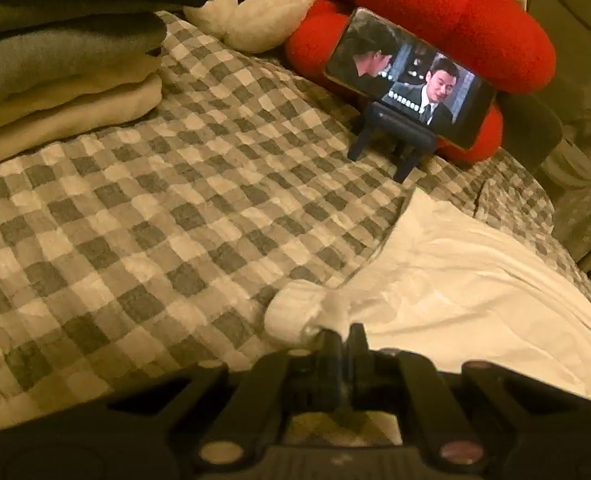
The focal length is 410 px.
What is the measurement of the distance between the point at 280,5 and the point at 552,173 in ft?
3.917

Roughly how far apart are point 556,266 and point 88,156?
0.438 m

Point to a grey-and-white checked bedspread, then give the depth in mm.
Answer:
(126, 223), 204 mm

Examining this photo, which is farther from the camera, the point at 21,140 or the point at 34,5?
the point at 21,140

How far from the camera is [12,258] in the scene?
0.513 feet

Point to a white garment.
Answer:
[467, 283]

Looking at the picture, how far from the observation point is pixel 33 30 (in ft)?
0.507

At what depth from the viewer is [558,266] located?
0.376m

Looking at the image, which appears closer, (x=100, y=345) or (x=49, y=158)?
(x=100, y=345)

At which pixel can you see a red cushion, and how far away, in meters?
(434, 9), 0.371 meters

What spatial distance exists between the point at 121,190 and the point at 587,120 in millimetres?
1900

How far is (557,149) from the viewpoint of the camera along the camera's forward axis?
113.6 cm

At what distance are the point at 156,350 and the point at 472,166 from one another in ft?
1.636

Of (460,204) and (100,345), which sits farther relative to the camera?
(460,204)

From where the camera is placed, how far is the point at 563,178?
1194 millimetres

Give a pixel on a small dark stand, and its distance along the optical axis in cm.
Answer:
(400, 125), 33.8 cm

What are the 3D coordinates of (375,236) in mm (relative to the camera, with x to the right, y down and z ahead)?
(58, -3, 295)

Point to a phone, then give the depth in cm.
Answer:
(412, 78), 34.2 cm

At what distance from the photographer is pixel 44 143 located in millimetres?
216

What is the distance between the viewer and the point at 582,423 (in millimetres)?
55

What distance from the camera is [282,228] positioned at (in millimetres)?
256

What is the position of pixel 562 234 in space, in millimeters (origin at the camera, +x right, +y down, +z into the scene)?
(1244, -25, 1641)
